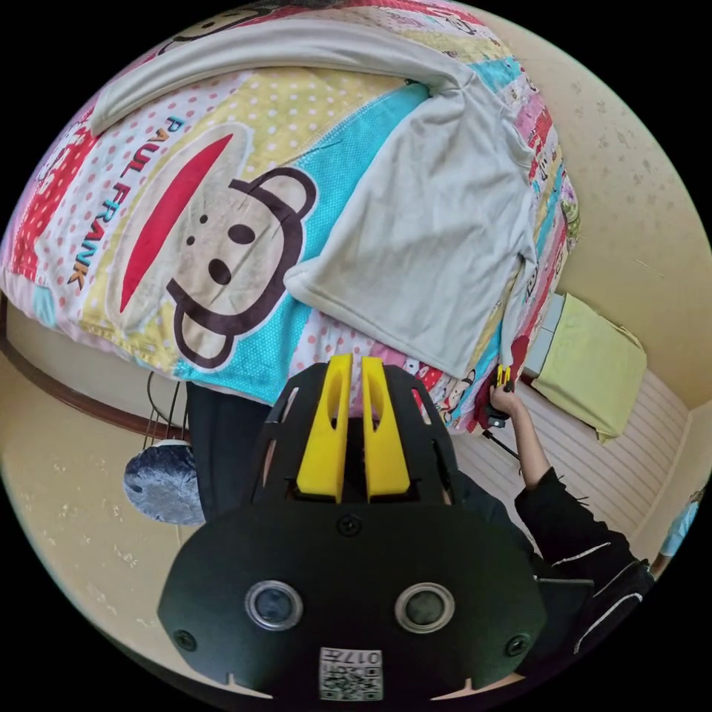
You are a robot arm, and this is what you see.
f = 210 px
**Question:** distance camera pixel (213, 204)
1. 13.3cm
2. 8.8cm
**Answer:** 1.

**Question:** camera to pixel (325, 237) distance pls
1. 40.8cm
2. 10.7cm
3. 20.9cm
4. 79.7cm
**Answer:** 3.

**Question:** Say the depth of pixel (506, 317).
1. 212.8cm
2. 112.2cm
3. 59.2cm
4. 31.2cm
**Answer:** 3.

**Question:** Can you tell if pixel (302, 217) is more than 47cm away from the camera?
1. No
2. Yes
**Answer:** 1.

